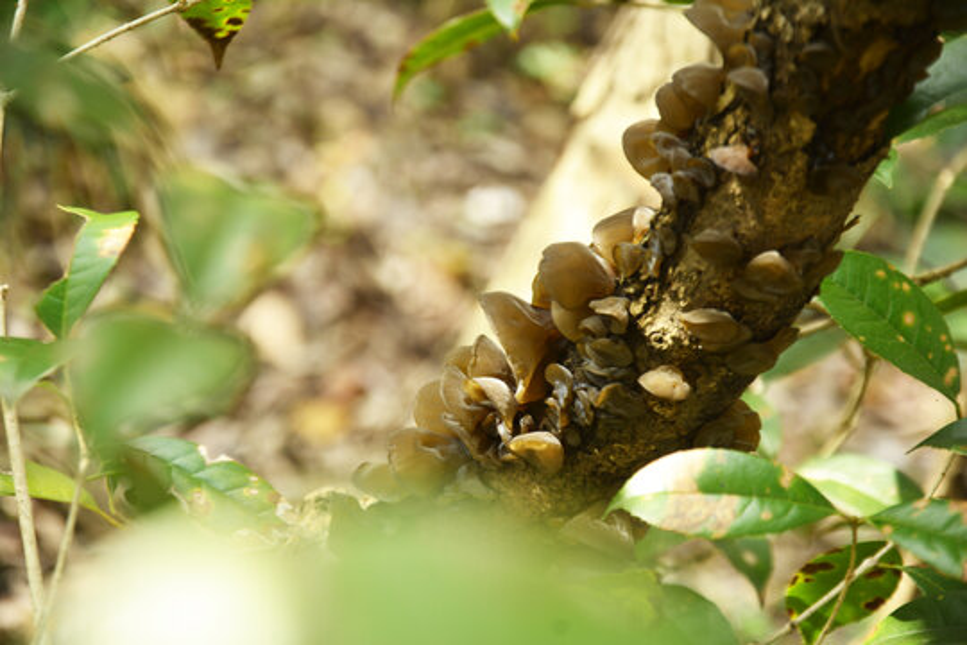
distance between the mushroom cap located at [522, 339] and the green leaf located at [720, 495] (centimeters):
9.2
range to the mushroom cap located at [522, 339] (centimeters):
41.4
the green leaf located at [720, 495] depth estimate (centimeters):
37.9
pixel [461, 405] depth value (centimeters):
43.5
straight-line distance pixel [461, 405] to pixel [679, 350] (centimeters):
9.6
